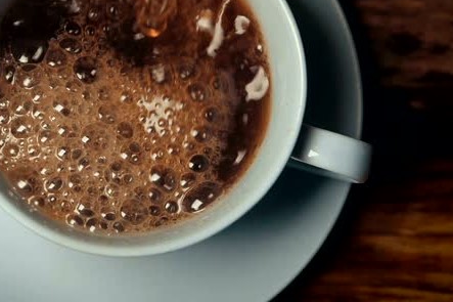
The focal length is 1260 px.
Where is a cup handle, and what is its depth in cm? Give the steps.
Location: (331, 155)
Edge pixels: (296, 144), (369, 166)
Span in pixels = sqrt((369 - 296)**2 + (166 - 144)**2) = 76 px
Real span ~ 2.0 cm
Distance from the camera = focal length * real span / span in pixels = 1260 * 2.0 / 76 = 33.2 cm
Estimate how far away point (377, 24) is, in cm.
39.6
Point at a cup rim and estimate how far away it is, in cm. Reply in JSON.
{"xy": [13, 206], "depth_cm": 33.0}
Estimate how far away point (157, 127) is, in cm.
36.1
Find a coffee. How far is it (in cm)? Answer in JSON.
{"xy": [122, 95], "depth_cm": 36.1}
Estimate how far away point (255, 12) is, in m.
0.35
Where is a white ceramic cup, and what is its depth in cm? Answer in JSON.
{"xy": [278, 52], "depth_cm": 34.6}
